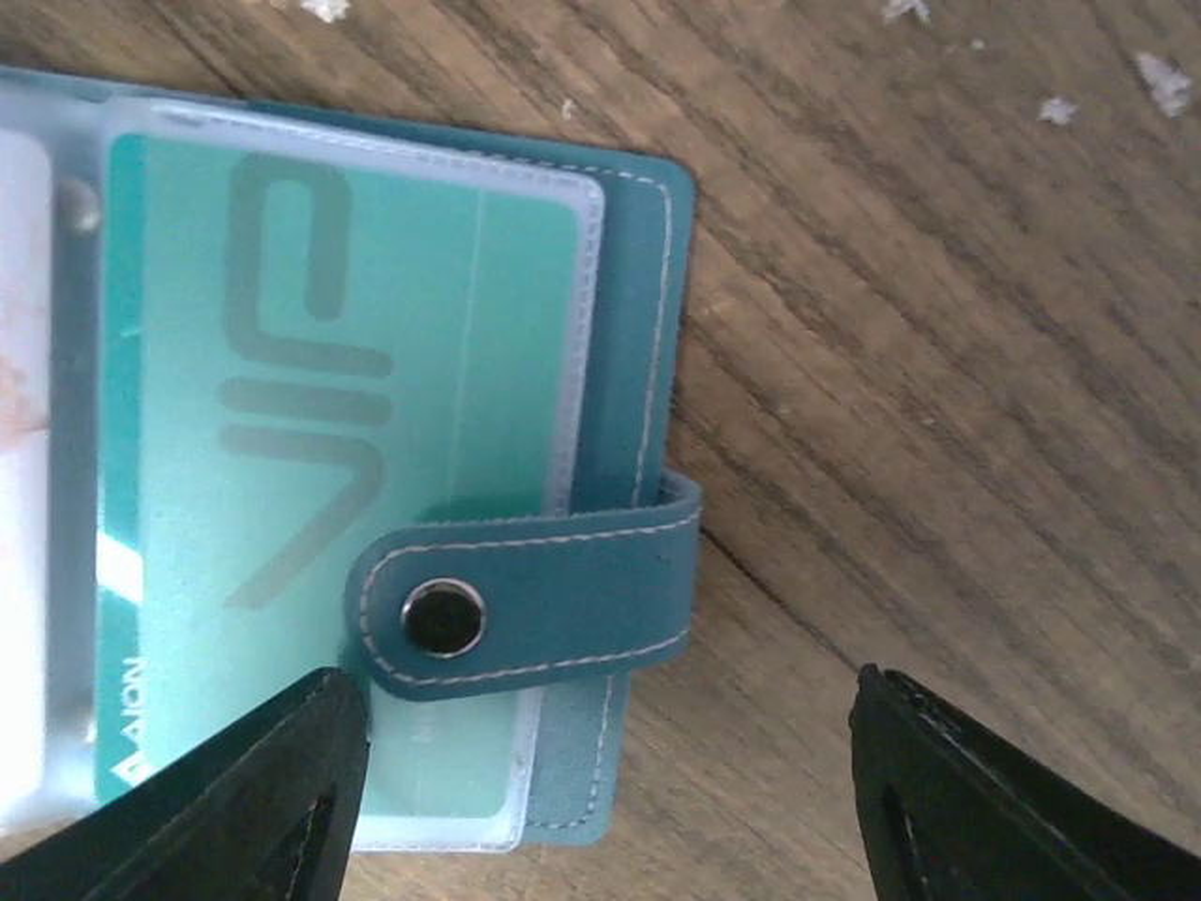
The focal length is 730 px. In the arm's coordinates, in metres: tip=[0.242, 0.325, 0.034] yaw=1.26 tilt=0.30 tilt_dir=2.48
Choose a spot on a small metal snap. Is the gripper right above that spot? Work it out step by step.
Small metal snap: pixel (443, 609)
Where the gripper would land: (599, 667)
Gap right in the image ≈ -0.020 m
Gap up in the image ≈ 0.018 m
Image right, in the arm's axes = (cos(yaw), sin(yaw)) = (cos(1.26), sin(1.26)) = (0.306, 0.952)
Image up, in the arm's axes = (-sin(yaw), cos(yaw)) = (-0.952, 0.306)
Move = gap right × image right + gap up × image up = -0.020 × (0.306, 0.952) + 0.018 × (-0.952, 0.306) = (-0.023, -0.014) m
Goal = tip + move = (0.242, 0.325) + (-0.023, -0.014) = (0.219, 0.311) m
Distance to move = √((-0.023)² + (-0.014)²) = 0.027 m
Lined up (within 0.02 m)? 0.027 ≥ 0.02, so no
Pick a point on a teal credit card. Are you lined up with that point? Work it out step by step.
Teal credit card: pixel (348, 346)
Where the gripper would land: (599, 667)
Gap right in the image ≈ -0.031 m
Gap up in the image ≈ 0.048 m
Image right, in the arm's axes = (cos(yaw), sin(yaw)) = (cos(1.26), sin(1.26)) = (0.306, 0.952)
Image up, in the arm's axes = (-sin(yaw), cos(yaw)) = (-0.952, 0.306)
Move = gap right × image right + gap up × image up = -0.031 × (0.306, 0.952) + 0.048 × (-0.952, 0.306) = (-0.055, -0.015) m
Goal = tip + move = (0.242, 0.325) + (-0.055, -0.015) = (0.187, 0.310) m
Distance to move = √((-0.055)² + (-0.015)²) = 0.057 m
Lined up (within 0.02 m)? 0.057 ≥ 0.02, so no
